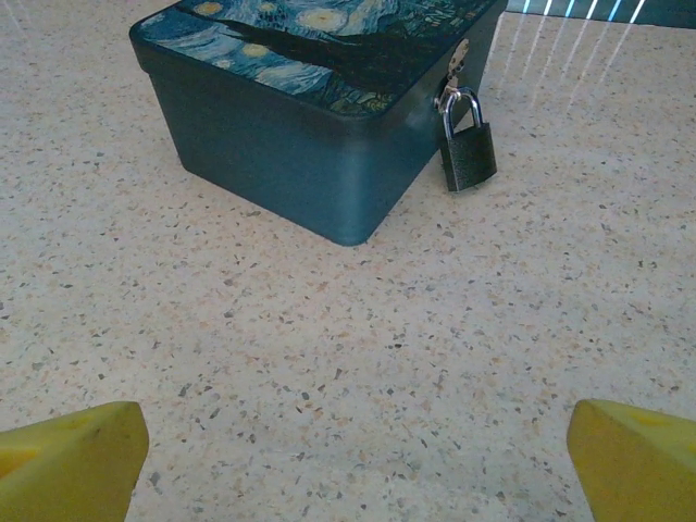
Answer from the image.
gripper axis vs the padlock: inside 30 millimetres? True or false?

false

Would a 290 millimetres advance of the TCP along its approach vector fall short of the padlock? True or false?

false

